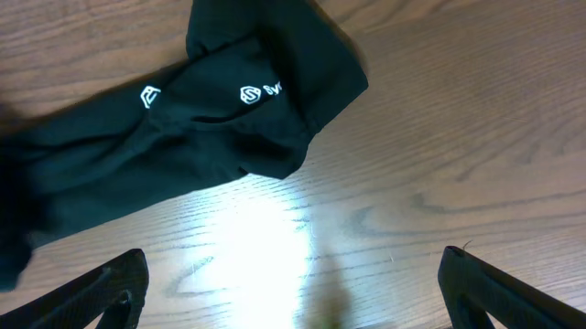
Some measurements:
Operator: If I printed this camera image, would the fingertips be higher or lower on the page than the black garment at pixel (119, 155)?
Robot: Lower.
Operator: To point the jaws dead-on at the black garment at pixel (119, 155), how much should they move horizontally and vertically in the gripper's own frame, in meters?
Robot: Left: 0.166 metres, down: 0.041 metres.
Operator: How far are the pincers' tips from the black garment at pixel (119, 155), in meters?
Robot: About 0.255 metres.
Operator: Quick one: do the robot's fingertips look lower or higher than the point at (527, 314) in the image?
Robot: Higher.
